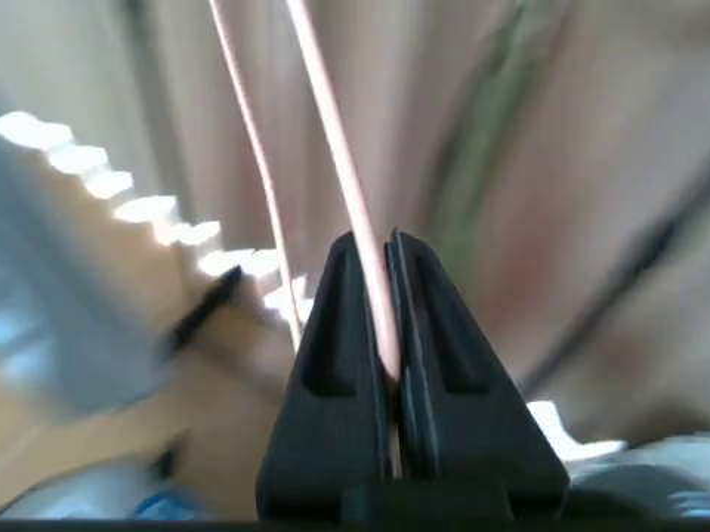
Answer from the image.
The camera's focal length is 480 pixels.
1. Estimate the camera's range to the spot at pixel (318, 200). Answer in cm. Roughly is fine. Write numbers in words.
ninety-nine centimetres
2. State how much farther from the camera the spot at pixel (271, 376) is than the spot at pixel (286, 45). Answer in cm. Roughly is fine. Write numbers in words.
forty centimetres
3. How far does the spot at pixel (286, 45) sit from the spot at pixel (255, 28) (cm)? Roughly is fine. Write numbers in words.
five centimetres
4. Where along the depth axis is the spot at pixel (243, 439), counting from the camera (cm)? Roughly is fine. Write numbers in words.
one hundred seven centimetres
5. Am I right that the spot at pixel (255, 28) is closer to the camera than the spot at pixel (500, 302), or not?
yes
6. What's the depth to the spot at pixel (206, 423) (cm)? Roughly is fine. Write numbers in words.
one hundred eight centimetres
